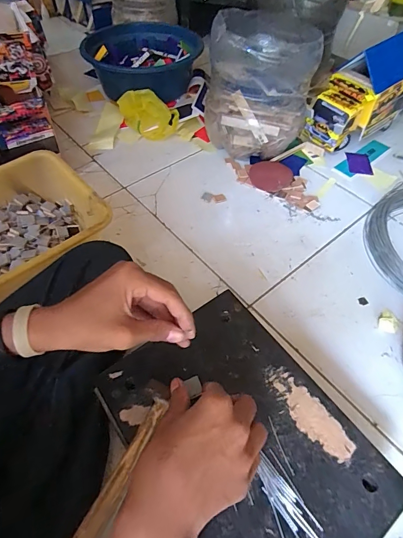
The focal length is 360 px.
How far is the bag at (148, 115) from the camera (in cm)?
95.4
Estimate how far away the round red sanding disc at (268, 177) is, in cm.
83.5
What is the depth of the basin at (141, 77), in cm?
113.1
